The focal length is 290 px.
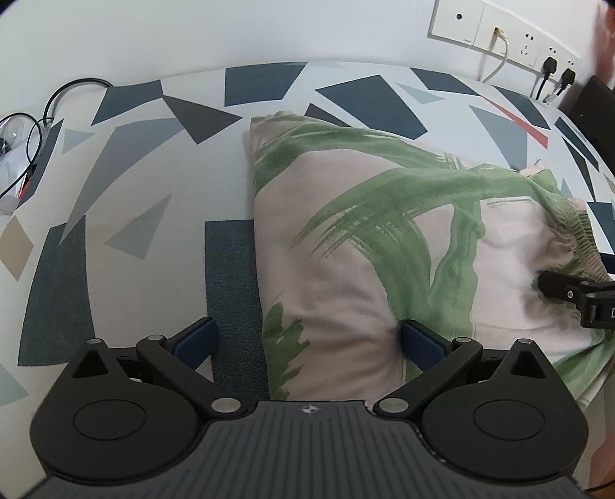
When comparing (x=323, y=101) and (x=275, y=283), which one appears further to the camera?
(x=323, y=101)

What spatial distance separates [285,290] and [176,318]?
0.07 m

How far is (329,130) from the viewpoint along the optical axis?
0.18 m

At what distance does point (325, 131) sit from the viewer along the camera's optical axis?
7.05 inches

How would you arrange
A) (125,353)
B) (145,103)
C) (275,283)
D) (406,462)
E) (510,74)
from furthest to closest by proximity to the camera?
1. (510,74)
2. (145,103)
3. (275,283)
4. (125,353)
5. (406,462)

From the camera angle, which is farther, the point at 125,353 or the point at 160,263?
the point at 160,263

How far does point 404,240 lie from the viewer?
14.0 cm

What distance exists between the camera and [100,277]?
0.16 meters

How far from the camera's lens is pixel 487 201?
163 millimetres

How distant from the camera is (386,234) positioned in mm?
140

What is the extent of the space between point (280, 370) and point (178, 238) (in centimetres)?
11.3

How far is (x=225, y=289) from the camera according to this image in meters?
0.17

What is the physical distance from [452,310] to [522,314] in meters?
0.07

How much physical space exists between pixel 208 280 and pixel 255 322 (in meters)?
0.04

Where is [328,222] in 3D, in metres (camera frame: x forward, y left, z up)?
(0.146, -0.010, 0.015)

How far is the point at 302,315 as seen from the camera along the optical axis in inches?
5.41

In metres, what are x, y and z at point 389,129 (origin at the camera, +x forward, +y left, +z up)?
(0.259, -0.079, 0.123)
